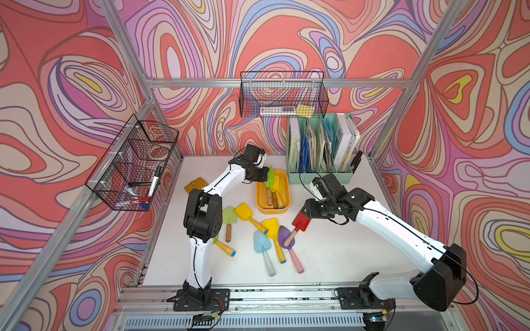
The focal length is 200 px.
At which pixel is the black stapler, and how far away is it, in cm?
(357, 159), 117.1 cm
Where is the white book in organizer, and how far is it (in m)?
(348, 144), 0.987 m
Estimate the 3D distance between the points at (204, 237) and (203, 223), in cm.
4.5
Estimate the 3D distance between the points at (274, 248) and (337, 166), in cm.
55.1
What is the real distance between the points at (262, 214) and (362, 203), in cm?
52.6
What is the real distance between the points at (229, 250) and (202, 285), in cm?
21.5
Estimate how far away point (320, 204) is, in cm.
67.6
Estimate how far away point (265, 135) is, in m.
1.164
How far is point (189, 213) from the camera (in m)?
0.564
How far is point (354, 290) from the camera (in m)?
0.762
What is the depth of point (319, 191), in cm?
63.9
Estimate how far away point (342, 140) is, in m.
0.971
